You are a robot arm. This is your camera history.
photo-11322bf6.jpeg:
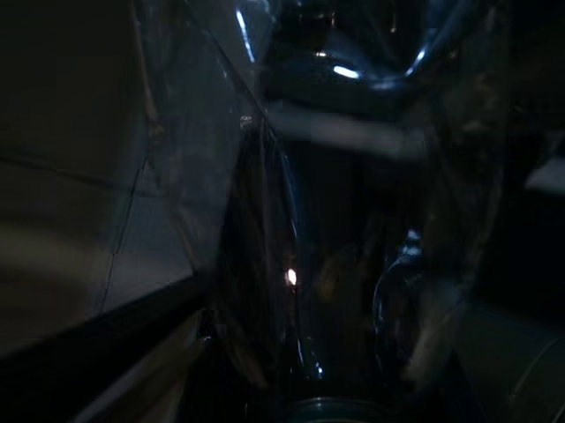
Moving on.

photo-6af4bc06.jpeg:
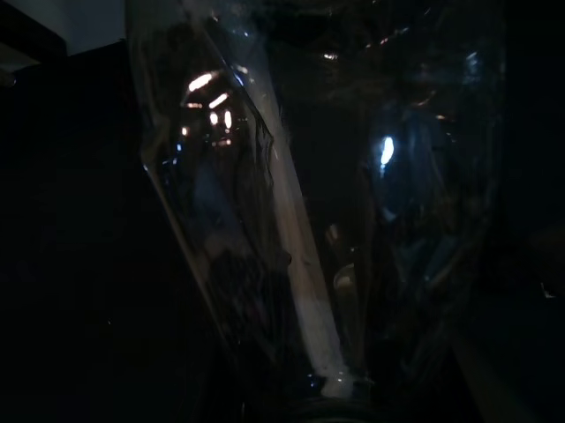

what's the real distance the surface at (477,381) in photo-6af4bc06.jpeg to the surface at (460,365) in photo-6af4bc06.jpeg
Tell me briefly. Best guess: 0.4cm.
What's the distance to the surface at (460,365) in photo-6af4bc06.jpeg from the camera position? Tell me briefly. I'd estimate 6.8cm.
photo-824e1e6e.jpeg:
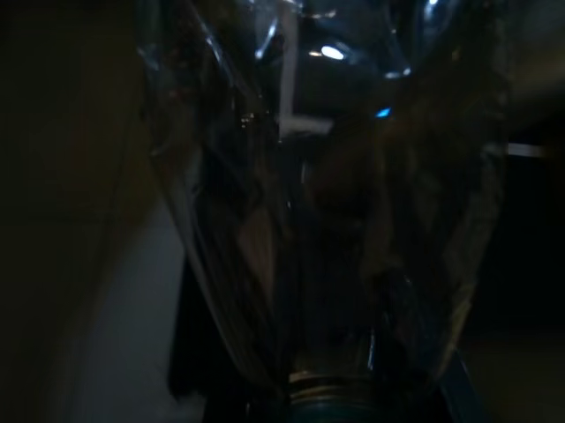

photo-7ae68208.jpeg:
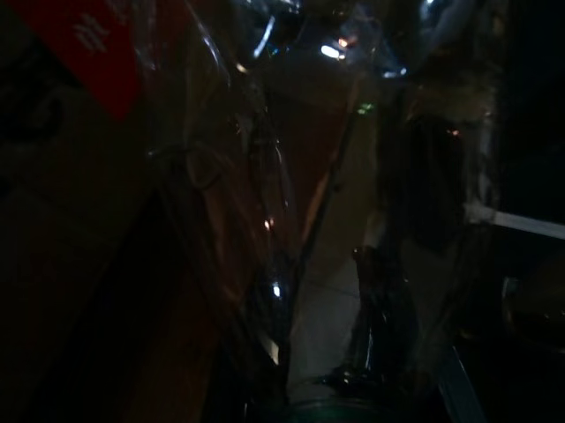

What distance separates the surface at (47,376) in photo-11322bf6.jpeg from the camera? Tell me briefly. Its depth is about 7.8cm.
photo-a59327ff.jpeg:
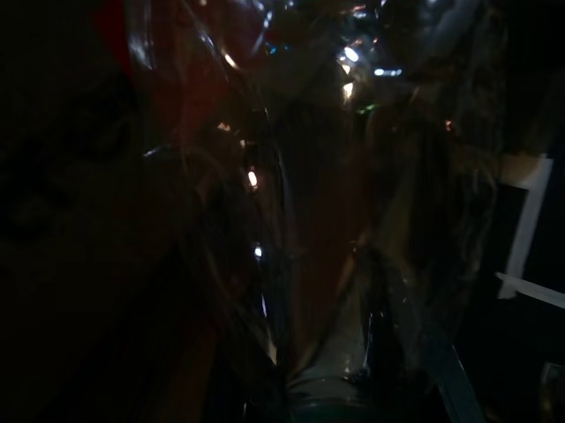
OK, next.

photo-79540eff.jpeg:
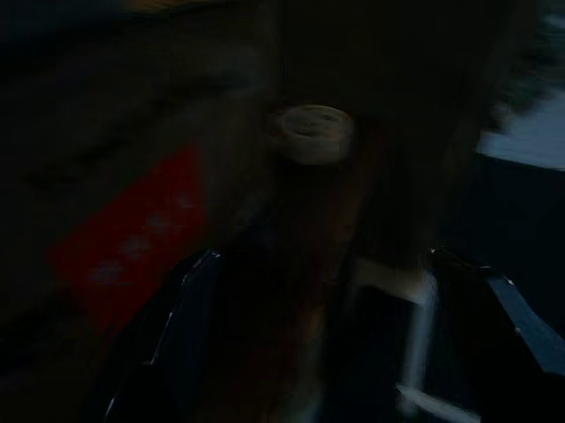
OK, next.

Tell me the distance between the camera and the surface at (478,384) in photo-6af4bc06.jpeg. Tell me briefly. Around 6.3cm.
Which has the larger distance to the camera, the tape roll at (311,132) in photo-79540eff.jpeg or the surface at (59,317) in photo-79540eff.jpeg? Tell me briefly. The tape roll at (311,132) in photo-79540eff.jpeg.
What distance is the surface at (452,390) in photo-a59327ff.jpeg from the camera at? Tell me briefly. Approximately 6.8cm.
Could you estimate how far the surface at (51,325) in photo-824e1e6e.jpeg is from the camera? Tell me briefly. 82.2cm from the camera.
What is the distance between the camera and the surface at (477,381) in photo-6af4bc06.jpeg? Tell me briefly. That's 6.4cm.
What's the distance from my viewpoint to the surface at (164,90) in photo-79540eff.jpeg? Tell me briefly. Looks like 18.1cm.
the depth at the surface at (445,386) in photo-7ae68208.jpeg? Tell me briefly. 6.8cm or so.
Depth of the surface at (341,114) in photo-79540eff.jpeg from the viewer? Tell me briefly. Estimated at 46.8cm.
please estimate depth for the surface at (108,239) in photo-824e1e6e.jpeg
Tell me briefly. That's 84.9cm.
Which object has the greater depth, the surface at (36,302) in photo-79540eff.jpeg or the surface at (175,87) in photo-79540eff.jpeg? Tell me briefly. The surface at (175,87) in photo-79540eff.jpeg is farther.
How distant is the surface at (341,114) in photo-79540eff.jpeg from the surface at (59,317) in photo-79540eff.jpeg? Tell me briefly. Around 39.7cm, point to point.
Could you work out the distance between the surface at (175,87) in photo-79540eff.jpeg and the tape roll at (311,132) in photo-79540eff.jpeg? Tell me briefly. About 26.8cm.
